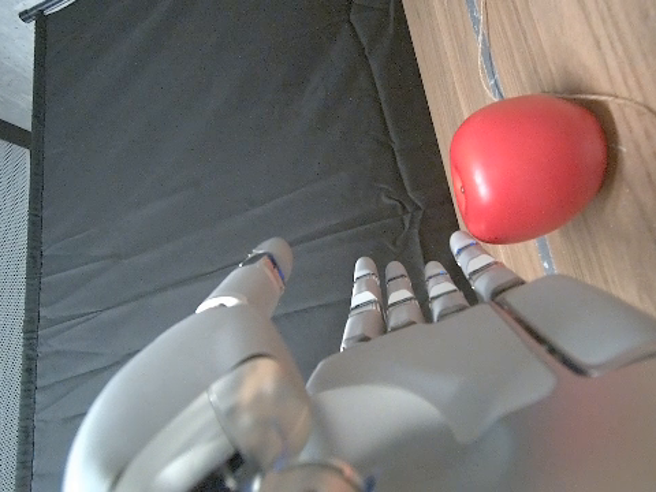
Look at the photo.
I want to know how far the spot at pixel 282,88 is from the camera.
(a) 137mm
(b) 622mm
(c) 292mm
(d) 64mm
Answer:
b
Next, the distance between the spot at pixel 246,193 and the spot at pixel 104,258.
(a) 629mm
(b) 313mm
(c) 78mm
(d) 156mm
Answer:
b
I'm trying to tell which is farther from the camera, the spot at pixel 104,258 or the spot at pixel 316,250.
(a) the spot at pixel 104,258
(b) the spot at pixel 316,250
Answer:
a
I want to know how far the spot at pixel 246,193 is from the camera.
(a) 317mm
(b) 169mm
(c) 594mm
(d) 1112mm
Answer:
c
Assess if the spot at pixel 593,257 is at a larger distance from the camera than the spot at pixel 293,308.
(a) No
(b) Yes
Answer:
a
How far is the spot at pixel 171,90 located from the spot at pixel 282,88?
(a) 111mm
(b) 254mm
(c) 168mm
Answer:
b
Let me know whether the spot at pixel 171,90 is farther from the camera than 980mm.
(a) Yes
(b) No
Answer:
b
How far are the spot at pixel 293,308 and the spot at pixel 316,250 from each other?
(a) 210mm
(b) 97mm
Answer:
b
